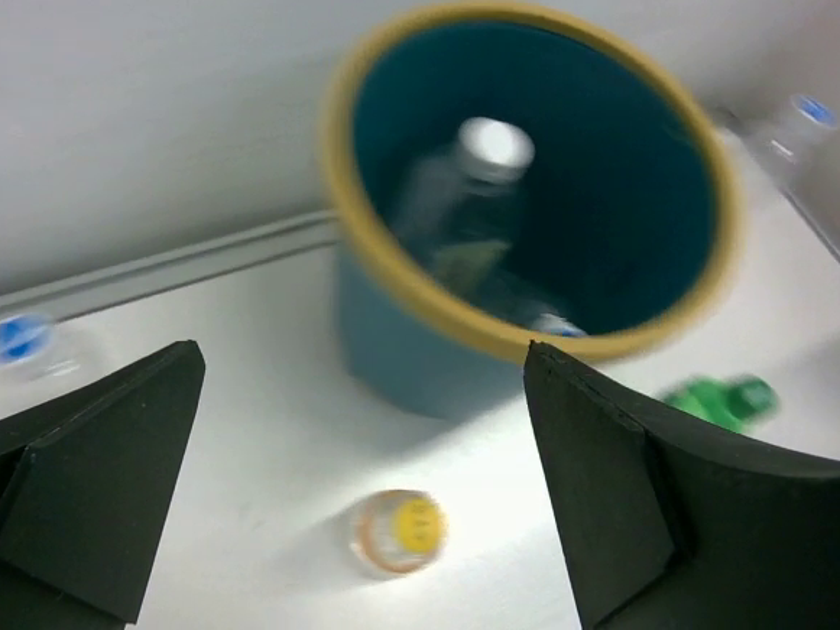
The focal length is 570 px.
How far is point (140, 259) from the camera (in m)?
0.563
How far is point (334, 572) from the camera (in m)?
0.456
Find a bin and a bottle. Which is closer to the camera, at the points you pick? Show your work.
Bin: at (629, 192), depth ≈ 40.8 cm
Bottle: at (784, 142), depth ≈ 50.2 cm
Compare the depths: 40.8 < 50.2
Answer: bin
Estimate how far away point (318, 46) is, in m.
0.453
